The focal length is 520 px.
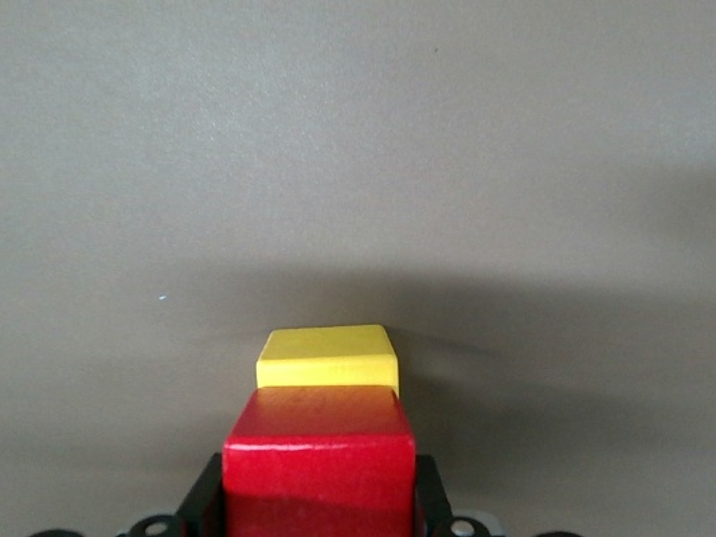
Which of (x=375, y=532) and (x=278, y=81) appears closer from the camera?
(x=375, y=532)

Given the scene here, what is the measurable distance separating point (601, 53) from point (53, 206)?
0.24m

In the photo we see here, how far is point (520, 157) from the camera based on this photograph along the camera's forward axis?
224 mm

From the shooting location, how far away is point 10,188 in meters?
0.21

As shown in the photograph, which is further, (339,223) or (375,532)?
(339,223)

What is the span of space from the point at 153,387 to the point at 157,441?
2.5 centimetres

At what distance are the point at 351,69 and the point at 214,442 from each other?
0.17 m

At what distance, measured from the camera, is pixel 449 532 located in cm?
11.2

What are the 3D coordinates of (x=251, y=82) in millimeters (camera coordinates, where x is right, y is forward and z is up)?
(-44, 215, 76)

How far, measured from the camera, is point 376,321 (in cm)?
23.0

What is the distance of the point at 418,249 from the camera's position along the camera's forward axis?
22.7 centimetres

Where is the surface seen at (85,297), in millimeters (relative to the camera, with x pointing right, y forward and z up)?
(-117, 222, -12)

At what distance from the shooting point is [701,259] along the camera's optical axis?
0.23 metres

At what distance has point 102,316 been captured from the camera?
0.22 meters

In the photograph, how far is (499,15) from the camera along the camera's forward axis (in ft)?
0.71

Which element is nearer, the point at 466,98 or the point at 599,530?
the point at 466,98

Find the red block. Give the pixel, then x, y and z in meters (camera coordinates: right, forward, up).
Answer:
[320, 487], at (-0.010, 0.138, -0.059)

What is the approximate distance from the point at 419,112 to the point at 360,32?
40 millimetres

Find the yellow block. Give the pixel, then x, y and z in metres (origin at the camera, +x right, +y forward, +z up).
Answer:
(327,357), at (-0.011, 0.183, -0.032)
